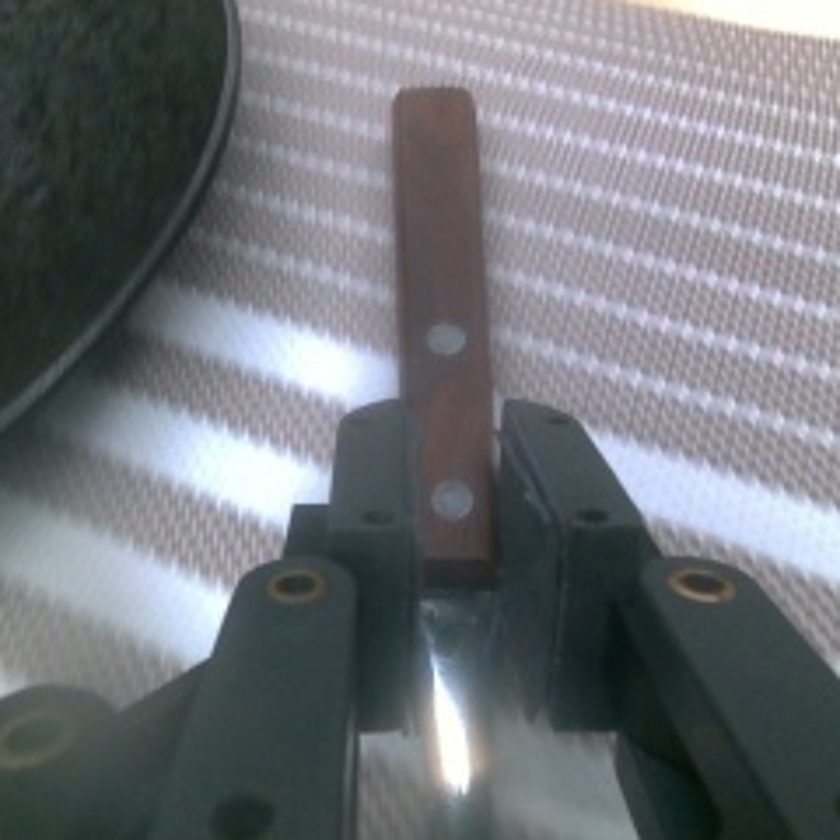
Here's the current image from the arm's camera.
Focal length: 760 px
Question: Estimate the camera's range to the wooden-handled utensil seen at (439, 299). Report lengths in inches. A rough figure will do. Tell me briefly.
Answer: About 4 inches.

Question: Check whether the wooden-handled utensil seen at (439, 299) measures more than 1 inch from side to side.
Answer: no

